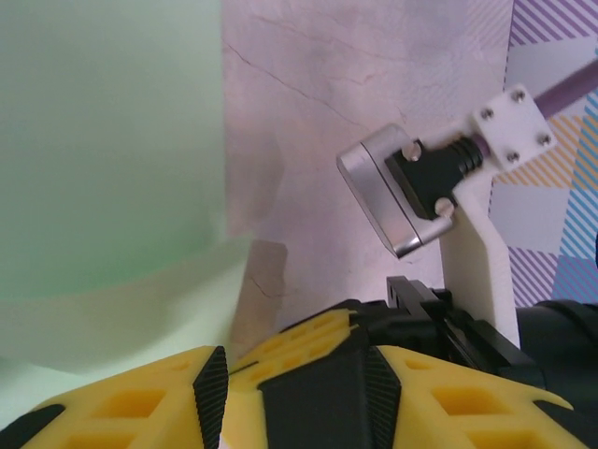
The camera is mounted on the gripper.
(1) From where this photo was taken, how far away is the point at (68,177) (cm)? Round it. Answer in JSON.
Solution: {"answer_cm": 10}
(2) How much distance separates the camera from the paper at (103,140) (cm)? Round it. Answer in JSON.
Solution: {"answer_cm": 10}
(3) What's the depth to the point at (281,136) (cm)? Round it. Answer in JSON.
Solution: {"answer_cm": 15}
(4) Please determine whether the point at (385,69) is closer to the camera than the point at (116,114). Answer in JSON.
Solution: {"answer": false}
(5) Depth reading at the point at (116,184) (cm)? Round it. Answer in JSON.
Solution: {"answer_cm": 10}
(6) Length of the straight line joining the point at (176,79) and the paper at (103,140) (cm)? Round it. Answer in JSON.
Solution: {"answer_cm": 3}
(7) What distance is the point at (488,259) from the camera at (cm)? Round it. Answer in JSON.
Solution: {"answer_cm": 11}
(8) Between the point at (281,136) and the point at (116,114), how far is it (cm)? Round it. Answer in JSON.
Solution: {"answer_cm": 7}
